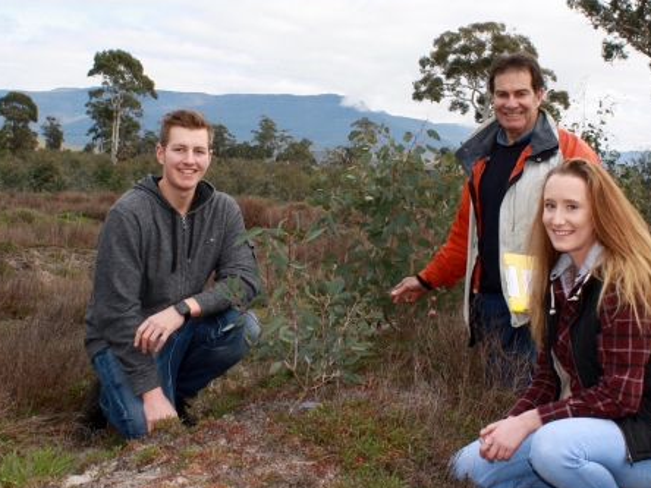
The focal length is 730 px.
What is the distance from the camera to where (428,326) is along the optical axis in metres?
4.25

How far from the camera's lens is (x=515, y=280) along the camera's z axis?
3.11 metres

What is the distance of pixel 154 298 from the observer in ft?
11.4

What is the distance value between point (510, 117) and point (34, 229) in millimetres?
8212

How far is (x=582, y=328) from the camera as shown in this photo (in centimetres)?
247

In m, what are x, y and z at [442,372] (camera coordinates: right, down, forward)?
(0.61, 0.68, 3.89)

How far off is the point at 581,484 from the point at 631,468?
22 cm

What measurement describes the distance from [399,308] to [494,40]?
28.3 metres

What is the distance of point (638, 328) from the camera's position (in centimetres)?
230

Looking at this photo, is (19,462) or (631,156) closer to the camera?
(19,462)

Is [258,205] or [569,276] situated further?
[258,205]

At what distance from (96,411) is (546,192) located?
2.41m

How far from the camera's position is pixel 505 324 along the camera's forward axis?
3721mm

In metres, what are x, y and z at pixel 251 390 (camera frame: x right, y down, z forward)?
(-0.40, 0.79, 3.94)

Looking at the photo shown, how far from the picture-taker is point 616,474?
96.9 inches

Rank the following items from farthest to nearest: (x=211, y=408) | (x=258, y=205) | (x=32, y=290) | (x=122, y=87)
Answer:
(x=122, y=87)
(x=258, y=205)
(x=32, y=290)
(x=211, y=408)

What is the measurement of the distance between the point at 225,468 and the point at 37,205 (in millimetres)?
12972

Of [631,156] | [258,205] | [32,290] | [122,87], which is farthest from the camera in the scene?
[122,87]

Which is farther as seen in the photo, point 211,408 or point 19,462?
point 211,408

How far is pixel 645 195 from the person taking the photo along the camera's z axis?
12421 millimetres

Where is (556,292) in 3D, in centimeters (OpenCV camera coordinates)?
(81, 17, 258)

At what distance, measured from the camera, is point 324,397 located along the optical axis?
3485 millimetres

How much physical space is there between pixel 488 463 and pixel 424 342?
4.85ft
